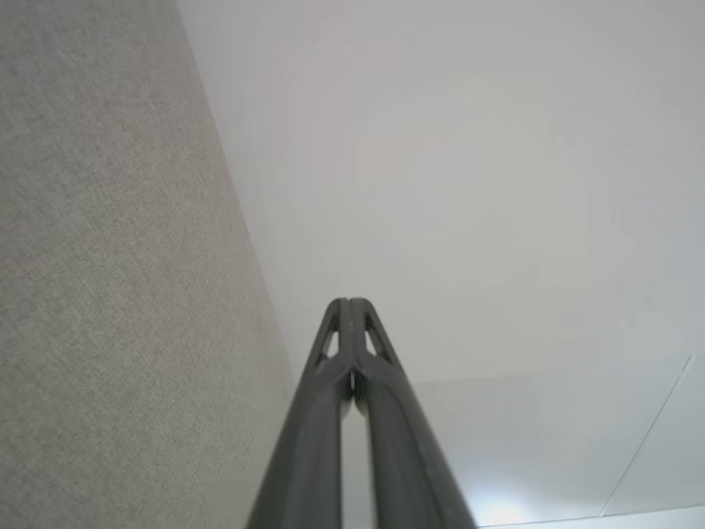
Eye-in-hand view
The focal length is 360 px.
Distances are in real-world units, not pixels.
point-to-point distance pixel <354, 47>–pixel <663, 126>	40.6 cm
pixel <200, 385> depth value	27.5 cm
pixel <704, 250> compared to pixel <467, 428>, nearer	Pixel <704, 250>
